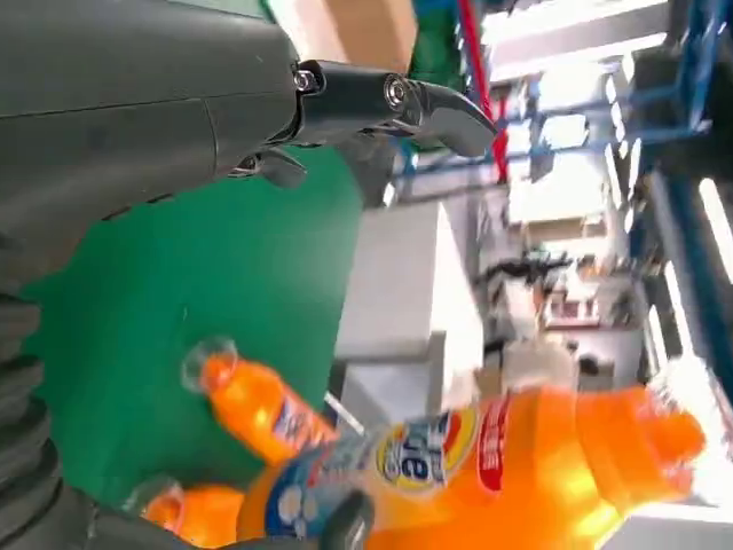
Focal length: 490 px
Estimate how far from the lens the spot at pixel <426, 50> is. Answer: 253.5 cm
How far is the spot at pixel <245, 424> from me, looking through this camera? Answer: 50.6 cm
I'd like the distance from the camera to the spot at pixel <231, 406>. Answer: 49.7 cm
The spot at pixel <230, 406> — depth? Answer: 49.7 cm
